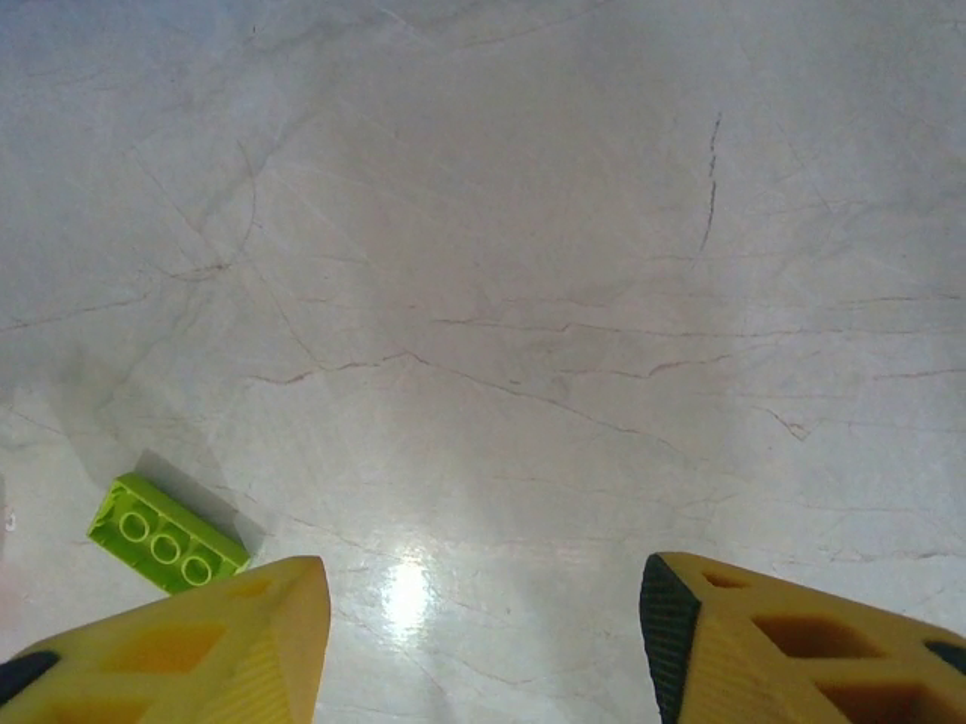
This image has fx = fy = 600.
Which way must you shift to be aligned with the lime green lego: left or right?
Left
What's the along-axis gap between the gripper tips and the lime green lego? Roughly is fine.
125 mm
